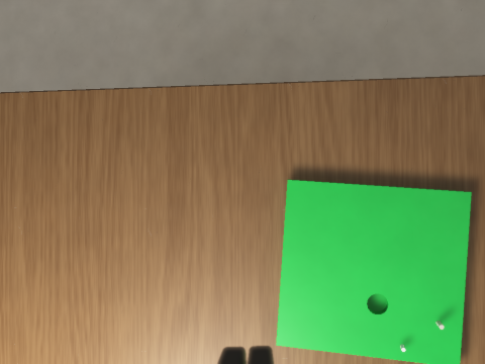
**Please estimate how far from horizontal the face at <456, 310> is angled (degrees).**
~0°

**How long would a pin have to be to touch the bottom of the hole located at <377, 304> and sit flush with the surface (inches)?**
~0.5 inches

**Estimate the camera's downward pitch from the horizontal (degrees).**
~77°

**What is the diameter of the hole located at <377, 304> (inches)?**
~0.9 inches

